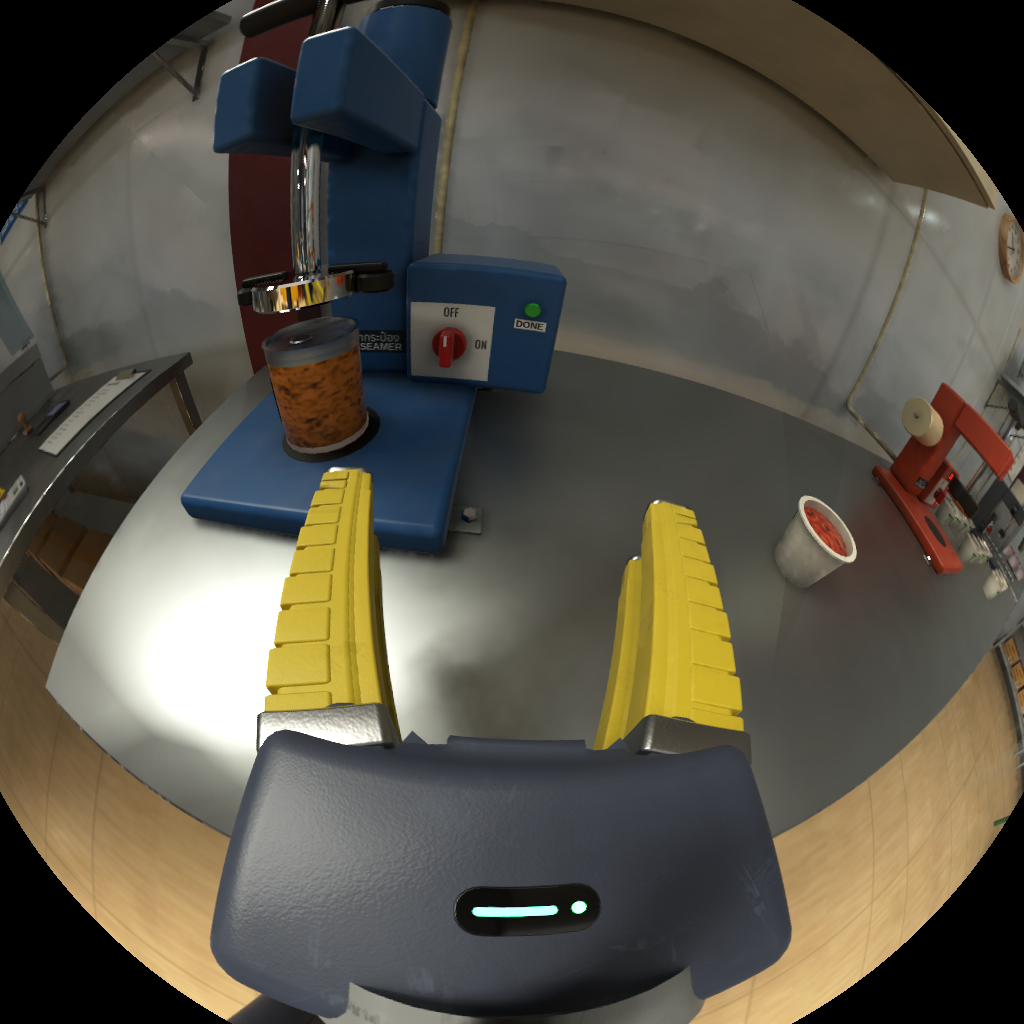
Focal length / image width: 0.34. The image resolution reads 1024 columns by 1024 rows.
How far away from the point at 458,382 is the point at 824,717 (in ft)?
1.634

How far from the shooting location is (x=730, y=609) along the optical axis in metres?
0.252

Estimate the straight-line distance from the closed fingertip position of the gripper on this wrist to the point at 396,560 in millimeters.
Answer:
135

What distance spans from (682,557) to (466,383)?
12.99 inches

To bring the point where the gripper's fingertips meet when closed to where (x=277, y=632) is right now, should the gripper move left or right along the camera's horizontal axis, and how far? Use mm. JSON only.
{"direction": "left", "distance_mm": 49}

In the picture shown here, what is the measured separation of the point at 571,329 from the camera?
0.674 metres

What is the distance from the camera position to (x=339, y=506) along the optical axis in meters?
0.104

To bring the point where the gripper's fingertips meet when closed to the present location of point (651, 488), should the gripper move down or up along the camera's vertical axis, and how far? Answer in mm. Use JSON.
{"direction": "up", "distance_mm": 31}

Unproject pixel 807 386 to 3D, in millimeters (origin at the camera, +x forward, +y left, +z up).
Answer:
(691, -823, 350)

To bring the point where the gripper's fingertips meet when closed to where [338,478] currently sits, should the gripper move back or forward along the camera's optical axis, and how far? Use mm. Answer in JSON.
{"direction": "back", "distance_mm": 27}

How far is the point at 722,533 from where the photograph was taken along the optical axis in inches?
12.37

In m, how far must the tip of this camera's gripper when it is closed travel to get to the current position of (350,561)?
0.074

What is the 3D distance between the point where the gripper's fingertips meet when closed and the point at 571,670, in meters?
0.120

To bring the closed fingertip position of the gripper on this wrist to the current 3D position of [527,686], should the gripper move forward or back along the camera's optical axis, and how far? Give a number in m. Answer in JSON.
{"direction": "forward", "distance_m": 0.051}

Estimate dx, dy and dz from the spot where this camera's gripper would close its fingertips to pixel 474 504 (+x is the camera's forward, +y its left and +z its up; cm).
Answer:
(15.1, 3.0, 1.3)

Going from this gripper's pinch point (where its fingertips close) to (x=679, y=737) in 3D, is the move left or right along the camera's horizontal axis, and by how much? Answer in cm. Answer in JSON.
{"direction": "right", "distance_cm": 3.2}

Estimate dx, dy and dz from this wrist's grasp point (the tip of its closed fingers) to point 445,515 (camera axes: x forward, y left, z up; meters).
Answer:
(0.105, 0.047, 0.004)

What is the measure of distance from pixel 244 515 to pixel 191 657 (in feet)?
0.397

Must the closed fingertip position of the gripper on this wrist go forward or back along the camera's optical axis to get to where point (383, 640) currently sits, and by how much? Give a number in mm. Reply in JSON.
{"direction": "back", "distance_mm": 45}

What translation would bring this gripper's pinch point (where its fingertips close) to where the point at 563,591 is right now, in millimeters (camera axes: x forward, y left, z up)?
(103, -39, -51)
